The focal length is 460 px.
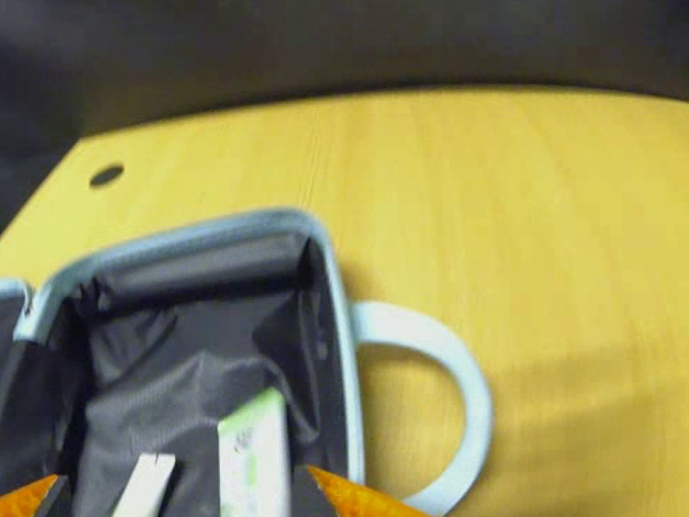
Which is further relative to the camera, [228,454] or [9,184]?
[9,184]

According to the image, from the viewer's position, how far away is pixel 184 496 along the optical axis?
237mm

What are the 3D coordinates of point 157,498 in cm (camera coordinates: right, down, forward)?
(-10.5, 17.2, 22.7)

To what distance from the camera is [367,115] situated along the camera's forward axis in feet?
1.82

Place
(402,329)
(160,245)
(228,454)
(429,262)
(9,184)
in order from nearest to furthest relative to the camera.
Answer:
(228,454) < (402,329) < (160,245) < (429,262) < (9,184)

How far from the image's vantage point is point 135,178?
0.55 metres

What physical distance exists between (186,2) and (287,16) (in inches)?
4.78

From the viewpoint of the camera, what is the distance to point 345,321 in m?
0.26

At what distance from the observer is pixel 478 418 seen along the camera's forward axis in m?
0.23

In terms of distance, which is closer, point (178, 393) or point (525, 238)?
point (178, 393)

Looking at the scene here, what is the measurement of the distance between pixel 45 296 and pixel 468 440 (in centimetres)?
32.7

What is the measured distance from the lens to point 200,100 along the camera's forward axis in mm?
571

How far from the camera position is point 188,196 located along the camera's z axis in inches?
19.45

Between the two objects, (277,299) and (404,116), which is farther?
(404,116)

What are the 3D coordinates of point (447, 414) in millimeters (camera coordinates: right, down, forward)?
(75, 110, 278)

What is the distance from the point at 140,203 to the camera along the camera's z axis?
50.4cm

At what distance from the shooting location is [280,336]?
0.31 metres

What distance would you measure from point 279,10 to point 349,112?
0.566 ft

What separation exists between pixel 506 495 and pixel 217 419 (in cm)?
20.4

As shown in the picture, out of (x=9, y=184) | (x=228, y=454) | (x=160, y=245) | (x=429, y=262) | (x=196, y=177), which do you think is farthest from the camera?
(x=9, y=184)

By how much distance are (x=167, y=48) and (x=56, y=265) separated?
1.147 feet

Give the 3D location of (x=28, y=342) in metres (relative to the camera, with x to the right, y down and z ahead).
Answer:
(-0.220, 0.067, 0.255)
